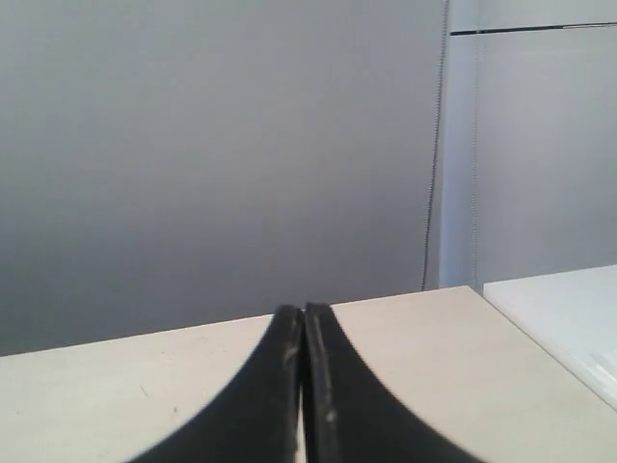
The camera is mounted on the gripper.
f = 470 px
From the camera, how far is point (x=180, y=202) in m? Reply in plain English.
Answer: 0.905 m or so.
From where this photo was taken, how far away is point (x=514, y=262) in m? Reply in plain English.
Answer: Roughly 1.028 m.
what depth is point (x=158, y=373) at
In m, please. Reply in plain English.
Answer: Somewhere near 0.604 m.
How far from the camera would you say point (x=37, y=138) is in m? Reply in plain English.
Answer: I'd say 0.826 m.
How far is point (x=401, y=266) from me, looking through this camera in m? Reply in plain English.
Answer: The depth is 1.054 m.
Compute the norm of the vector from point (x=37, y=138) to point (x=180, y=202). In m, please. Reply in plain English.
Answer: Estimated: 0.261 m.
What is the depth value of point (x=328, y=260) in m? Reply in plain English.
Answer: Somewhere near 1.009 m.
